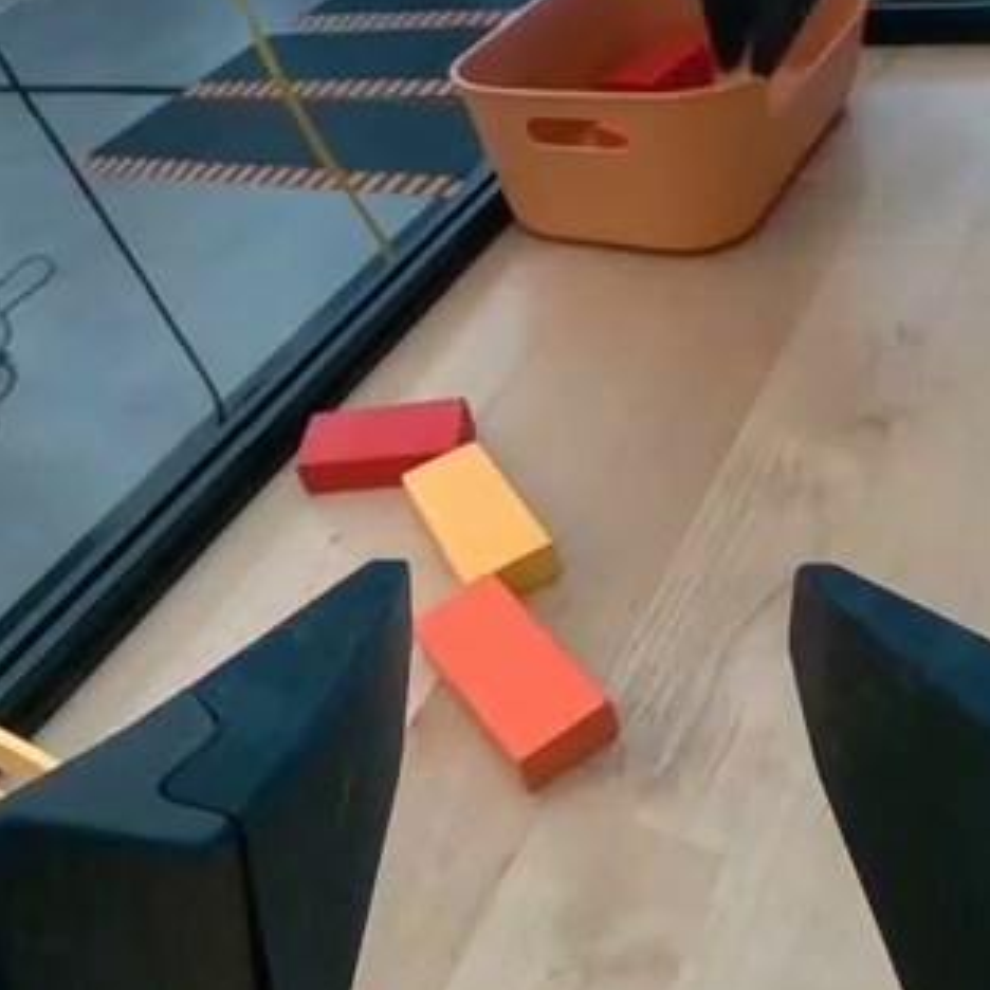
Tell me the width of the orange block at column 541, row 706 in the real world.
=> 28 mm
